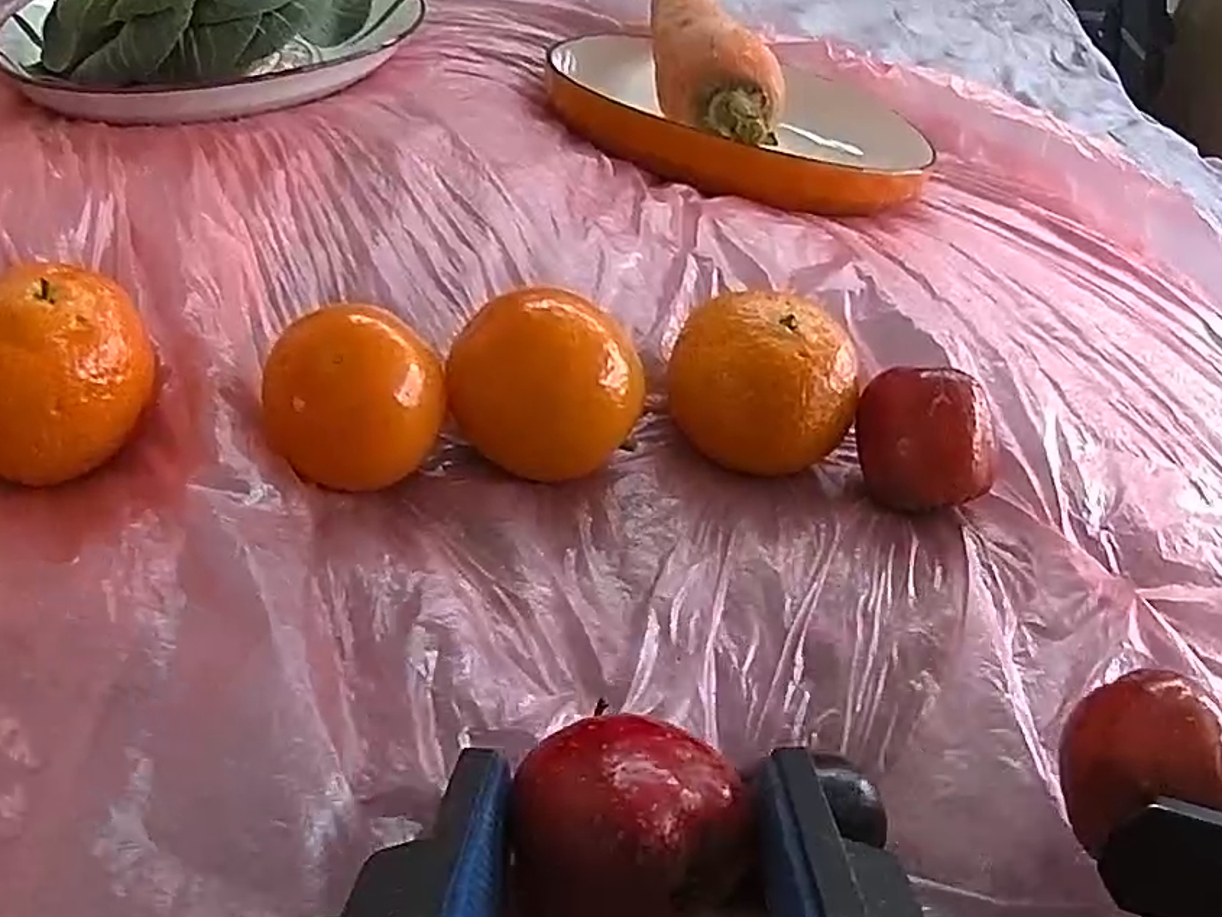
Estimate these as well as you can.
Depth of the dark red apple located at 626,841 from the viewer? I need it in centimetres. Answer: Around 10.6 cm.
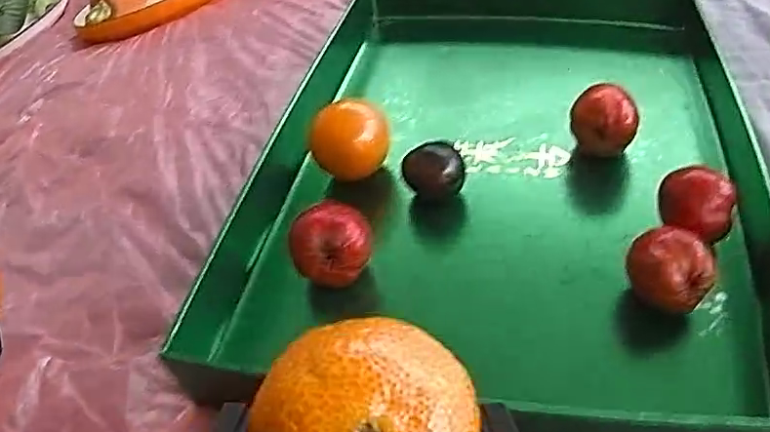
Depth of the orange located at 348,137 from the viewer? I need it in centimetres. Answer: Around 26.6 cm.
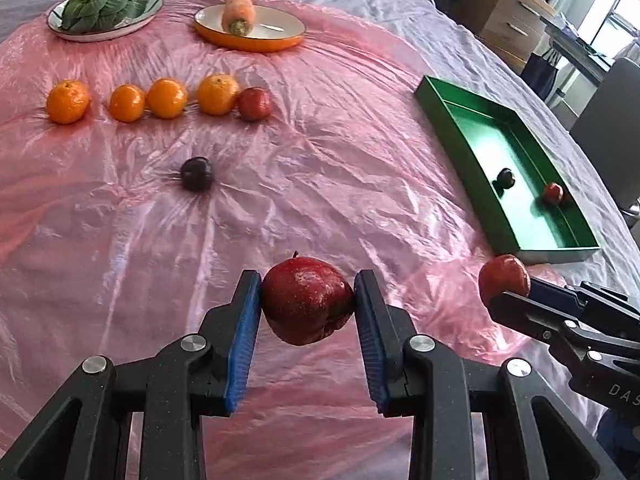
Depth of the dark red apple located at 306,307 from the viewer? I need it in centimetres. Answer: Around 10.6 cm.
